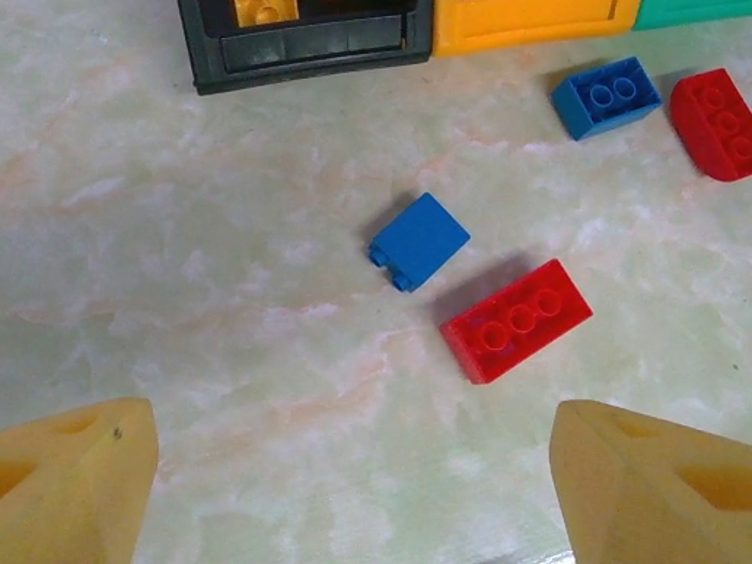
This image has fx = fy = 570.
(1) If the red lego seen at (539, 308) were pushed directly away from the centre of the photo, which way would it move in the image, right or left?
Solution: right
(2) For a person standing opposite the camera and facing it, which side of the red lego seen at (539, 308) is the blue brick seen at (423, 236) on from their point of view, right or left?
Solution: right
